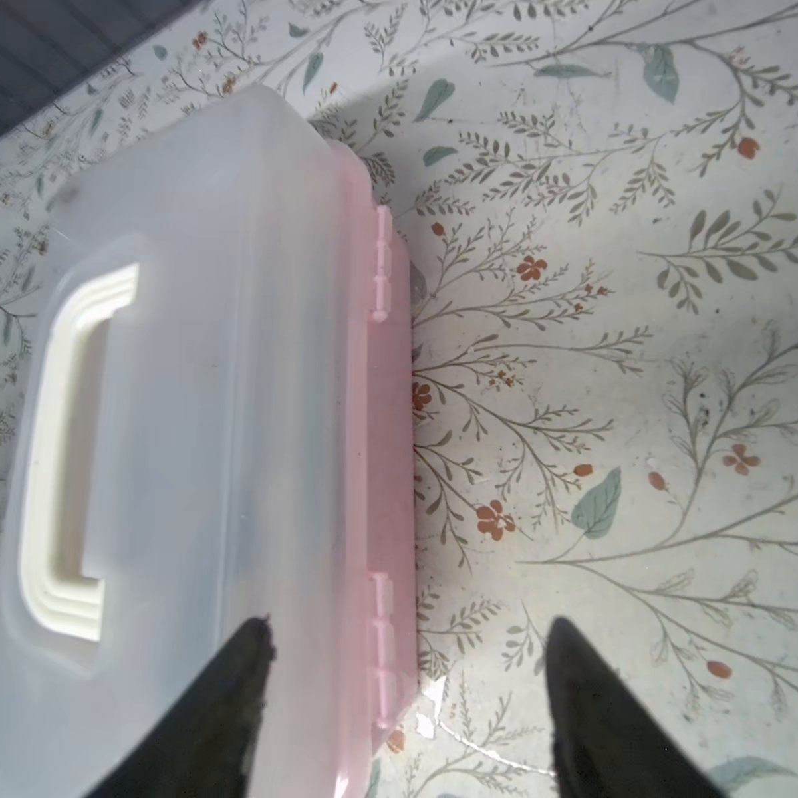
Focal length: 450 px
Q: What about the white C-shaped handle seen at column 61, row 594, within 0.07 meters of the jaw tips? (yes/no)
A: no
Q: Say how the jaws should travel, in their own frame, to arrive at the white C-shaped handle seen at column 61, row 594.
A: 0.126 meters to the left, then 0.050 meters down, then 0.055 meters forward
